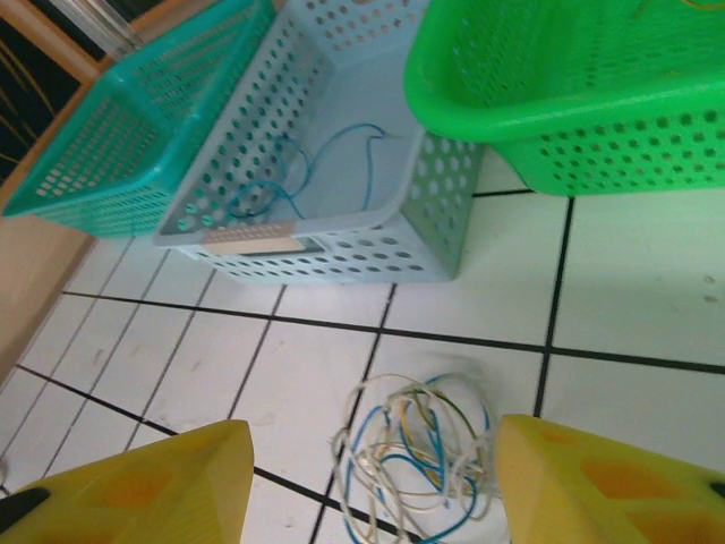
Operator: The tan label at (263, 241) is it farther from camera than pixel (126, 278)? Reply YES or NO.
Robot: NO
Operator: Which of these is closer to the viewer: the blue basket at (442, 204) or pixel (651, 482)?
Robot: Pixel (651, 482)
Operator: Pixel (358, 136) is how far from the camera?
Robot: Roughly 39.1 centimetres
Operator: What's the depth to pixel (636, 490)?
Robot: Roughly 6.9 centimetres
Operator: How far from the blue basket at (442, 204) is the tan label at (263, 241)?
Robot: Roughly 10.1 centimetres
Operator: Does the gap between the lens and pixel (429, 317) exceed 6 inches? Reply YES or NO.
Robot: YES
